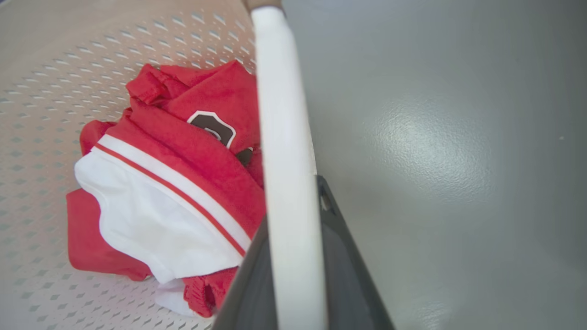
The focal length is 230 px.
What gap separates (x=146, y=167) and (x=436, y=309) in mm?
257

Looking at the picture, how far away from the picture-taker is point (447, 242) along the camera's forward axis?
184 mm

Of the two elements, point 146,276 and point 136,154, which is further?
point 146,276

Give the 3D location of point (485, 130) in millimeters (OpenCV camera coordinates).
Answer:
(145, -26, 166)

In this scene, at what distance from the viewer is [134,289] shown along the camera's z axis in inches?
7.15

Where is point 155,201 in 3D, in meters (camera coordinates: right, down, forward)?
(-0.083, 0.022, 0.133)

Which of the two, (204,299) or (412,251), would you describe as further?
(412,251)

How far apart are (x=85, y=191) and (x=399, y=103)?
249 mm

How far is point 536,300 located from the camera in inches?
7.15

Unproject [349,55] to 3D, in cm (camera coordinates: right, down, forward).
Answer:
(4.6, -9.2, 18.8)

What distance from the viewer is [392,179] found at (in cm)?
19.3

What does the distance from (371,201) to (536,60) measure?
0.159 metres

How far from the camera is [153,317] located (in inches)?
6.72

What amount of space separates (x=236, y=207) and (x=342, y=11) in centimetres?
17.9

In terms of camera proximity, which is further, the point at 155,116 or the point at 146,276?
the point at 146,276

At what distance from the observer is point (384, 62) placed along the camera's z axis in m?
0.181

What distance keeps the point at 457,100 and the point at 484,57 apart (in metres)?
0.034

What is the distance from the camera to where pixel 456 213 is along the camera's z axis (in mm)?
180

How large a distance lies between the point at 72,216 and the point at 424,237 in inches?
11.03

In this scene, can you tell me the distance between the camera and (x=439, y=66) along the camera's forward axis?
6.69 inches

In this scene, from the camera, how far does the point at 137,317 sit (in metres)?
0.169
